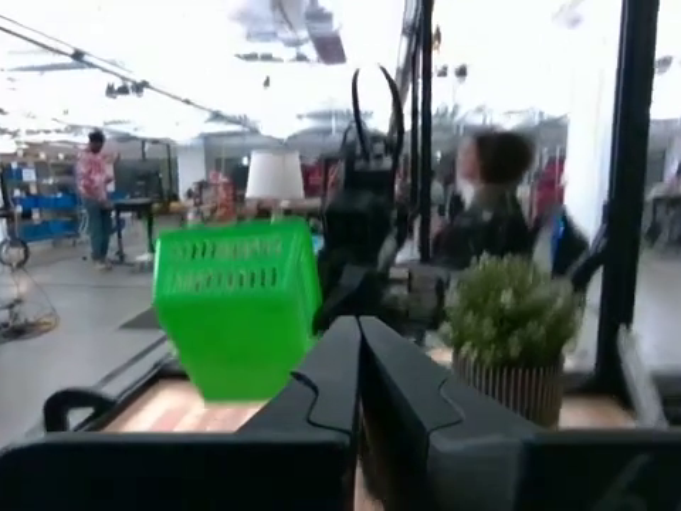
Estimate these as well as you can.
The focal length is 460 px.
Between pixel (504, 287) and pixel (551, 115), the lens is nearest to pixel (504, 287).
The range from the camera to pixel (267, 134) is 5.23 m.
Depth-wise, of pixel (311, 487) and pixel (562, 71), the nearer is pixel (311, 487).
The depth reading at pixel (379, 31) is 4.62 m.
